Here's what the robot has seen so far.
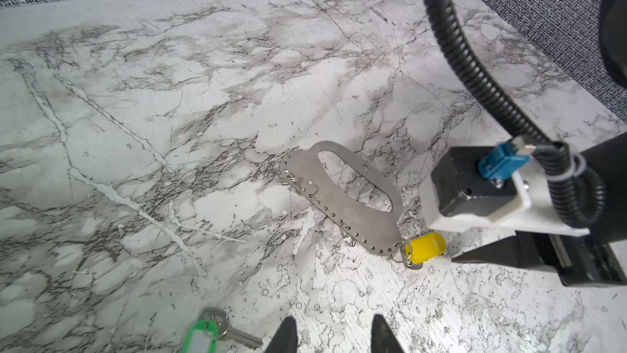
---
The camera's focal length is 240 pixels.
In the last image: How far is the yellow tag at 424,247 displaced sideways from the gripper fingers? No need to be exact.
Right 96 millimeters

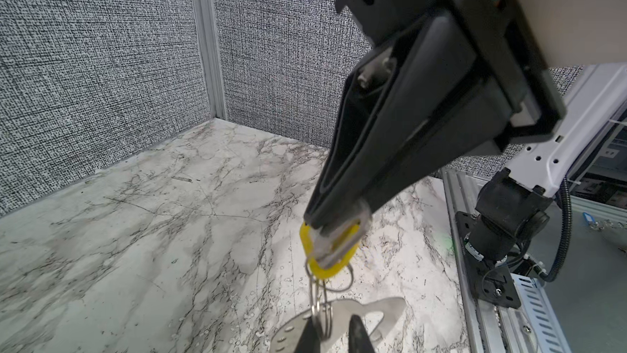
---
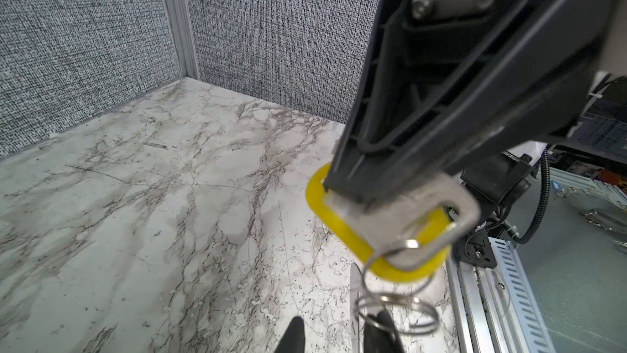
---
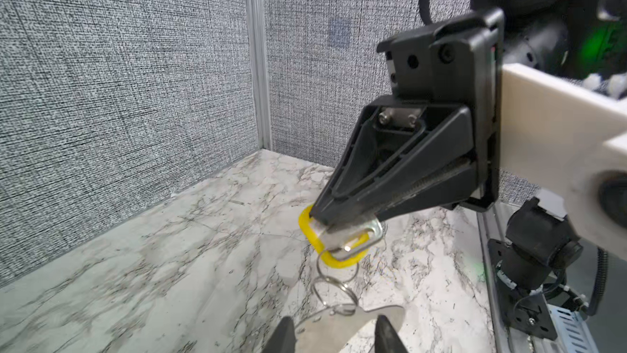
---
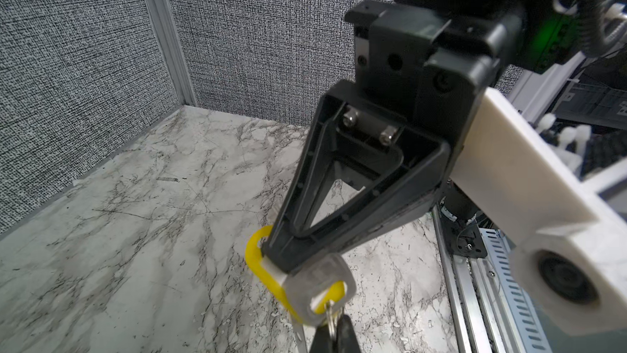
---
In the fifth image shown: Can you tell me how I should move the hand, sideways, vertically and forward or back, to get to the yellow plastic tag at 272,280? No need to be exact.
Left 24 millimeters, up 13 millimeters and forward 12 millimeters

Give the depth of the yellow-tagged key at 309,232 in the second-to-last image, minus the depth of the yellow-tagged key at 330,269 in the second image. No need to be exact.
38 millimeters

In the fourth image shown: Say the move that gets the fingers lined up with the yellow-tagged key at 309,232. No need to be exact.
Left 10 millimeters and up 20 millimeters

